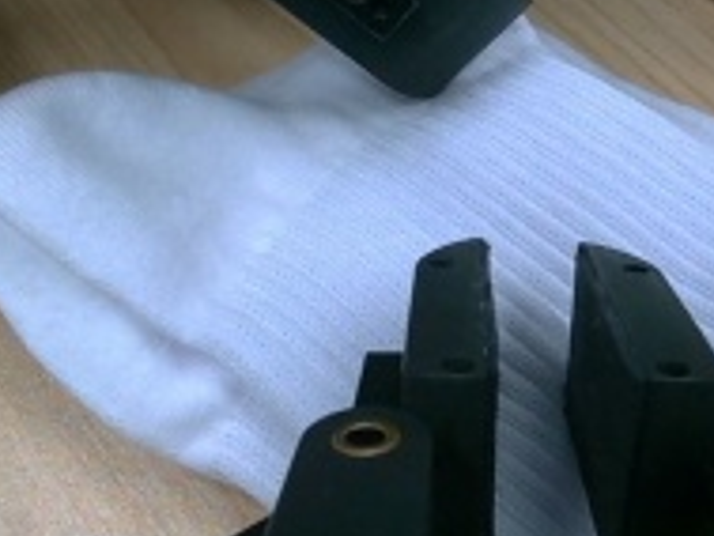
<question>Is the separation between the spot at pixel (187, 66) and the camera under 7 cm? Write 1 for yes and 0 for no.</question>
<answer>0</answer>
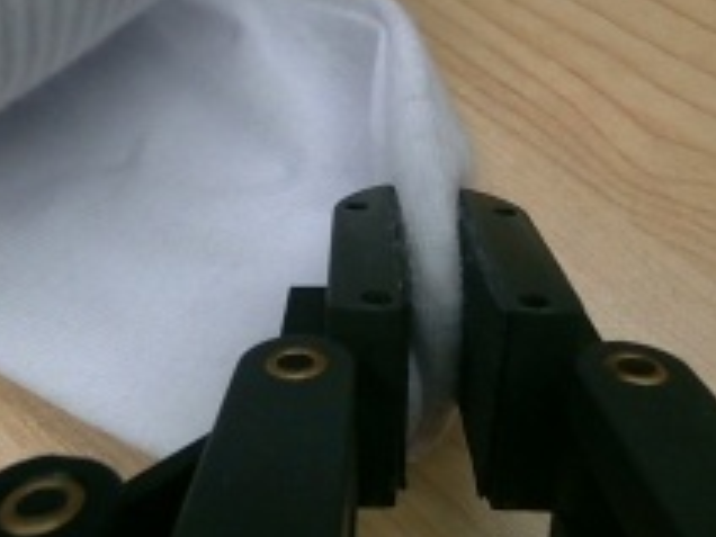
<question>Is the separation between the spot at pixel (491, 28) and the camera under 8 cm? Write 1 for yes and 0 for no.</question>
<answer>0</answer>
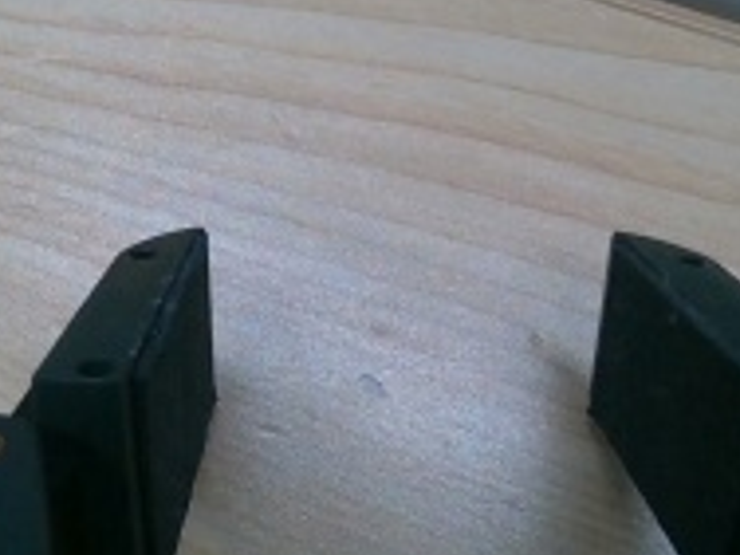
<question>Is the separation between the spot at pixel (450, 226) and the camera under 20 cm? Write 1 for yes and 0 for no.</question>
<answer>1</answer>
